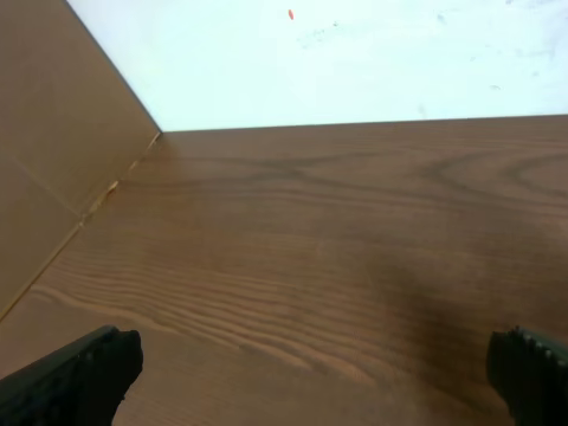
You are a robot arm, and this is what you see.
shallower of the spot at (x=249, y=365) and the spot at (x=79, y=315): The spot at (x=249, y=365).
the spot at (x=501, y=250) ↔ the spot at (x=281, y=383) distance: 9.4 inches.
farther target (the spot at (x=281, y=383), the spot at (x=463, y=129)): The spot at (x=463, y=129).
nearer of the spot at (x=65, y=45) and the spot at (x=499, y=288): The spot at (x=499, y=288).
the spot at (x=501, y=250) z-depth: 13.6 inches.
